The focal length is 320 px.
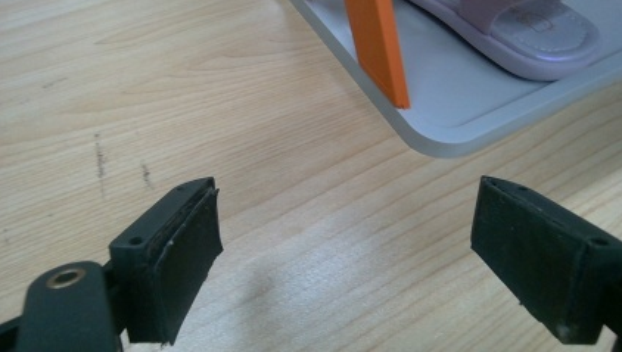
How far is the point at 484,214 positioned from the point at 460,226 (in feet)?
0.174

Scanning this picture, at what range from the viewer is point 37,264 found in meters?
0.136

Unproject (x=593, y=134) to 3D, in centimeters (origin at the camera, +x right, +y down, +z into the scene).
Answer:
(14.2, -2.1, 15.9)

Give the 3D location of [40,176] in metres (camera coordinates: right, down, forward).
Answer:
(-0.135, 0.000, 0.158)

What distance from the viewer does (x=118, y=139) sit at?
16.8 centimetres

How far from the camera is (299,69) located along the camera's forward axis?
18.9cm

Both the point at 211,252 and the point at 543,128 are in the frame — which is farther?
the point at 543,128

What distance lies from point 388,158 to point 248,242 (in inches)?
3.04

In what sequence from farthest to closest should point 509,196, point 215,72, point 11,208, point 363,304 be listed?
1. point 215,72
2. point 11,208
3. point 363,304
4. point 509,196

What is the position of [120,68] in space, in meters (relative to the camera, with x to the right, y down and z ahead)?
(-0.117, -0.066, 0.195)

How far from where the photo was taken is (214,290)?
129 millimetres

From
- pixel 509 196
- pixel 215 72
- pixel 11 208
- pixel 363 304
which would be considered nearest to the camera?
pixel 509 196

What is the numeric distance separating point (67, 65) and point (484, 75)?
0.248 metres

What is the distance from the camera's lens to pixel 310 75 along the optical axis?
0.186 m

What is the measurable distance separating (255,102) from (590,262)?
15.5 centimetres

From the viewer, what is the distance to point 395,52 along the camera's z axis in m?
0.143

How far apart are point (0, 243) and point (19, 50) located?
0.453 feet

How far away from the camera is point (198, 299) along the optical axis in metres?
0.127

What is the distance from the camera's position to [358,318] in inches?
4.79

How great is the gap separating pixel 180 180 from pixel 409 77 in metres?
0.129

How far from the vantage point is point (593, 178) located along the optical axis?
0.147 m

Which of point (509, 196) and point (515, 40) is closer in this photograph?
point (509, 196)
